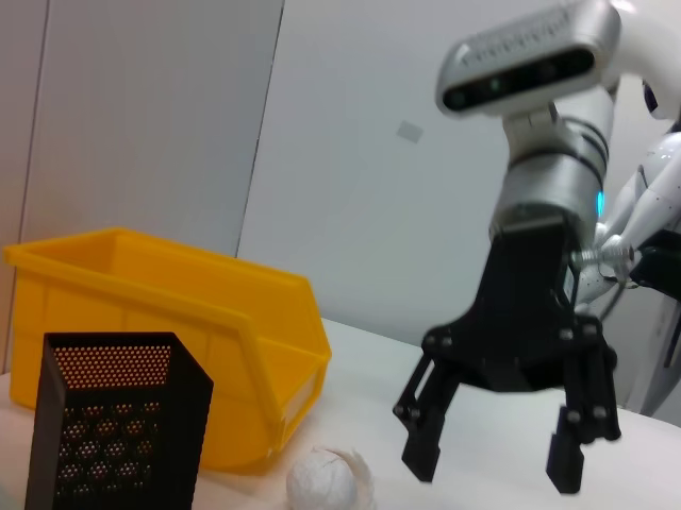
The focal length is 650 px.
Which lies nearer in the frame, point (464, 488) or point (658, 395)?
point (464, 488)

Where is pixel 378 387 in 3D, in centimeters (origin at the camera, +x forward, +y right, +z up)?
(66.5, 4.6, -13.3)

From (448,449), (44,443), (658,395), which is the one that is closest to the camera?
(44,443)

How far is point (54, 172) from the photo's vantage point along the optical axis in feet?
1.714

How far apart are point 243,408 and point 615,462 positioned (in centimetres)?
38.0

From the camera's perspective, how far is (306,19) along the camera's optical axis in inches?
32.62

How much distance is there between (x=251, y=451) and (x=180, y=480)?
103 mm

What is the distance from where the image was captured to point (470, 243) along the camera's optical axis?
2.710ft

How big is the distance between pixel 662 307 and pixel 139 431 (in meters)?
2.041

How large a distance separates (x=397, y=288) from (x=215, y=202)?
26.1cm

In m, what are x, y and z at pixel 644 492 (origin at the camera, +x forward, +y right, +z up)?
(0.562, 0.267, -0.202)

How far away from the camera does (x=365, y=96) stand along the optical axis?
2.710 ft

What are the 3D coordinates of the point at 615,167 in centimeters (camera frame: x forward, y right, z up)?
(242.1, 104.4, 33.6)

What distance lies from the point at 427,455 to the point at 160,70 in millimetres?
440

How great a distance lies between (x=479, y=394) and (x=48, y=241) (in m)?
0.458

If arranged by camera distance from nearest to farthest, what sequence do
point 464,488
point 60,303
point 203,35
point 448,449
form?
point 60,303 → point 464,488 → point 448,449 → point 203,35

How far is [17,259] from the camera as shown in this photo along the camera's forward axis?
44.3 centimetres

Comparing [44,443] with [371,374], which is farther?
[371,374]

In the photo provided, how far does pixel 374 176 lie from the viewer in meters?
0.839

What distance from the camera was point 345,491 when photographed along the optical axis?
0.406 m

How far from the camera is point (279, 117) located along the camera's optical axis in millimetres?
854

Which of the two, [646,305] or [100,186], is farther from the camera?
[646,305]

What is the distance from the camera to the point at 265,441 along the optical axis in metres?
0.434
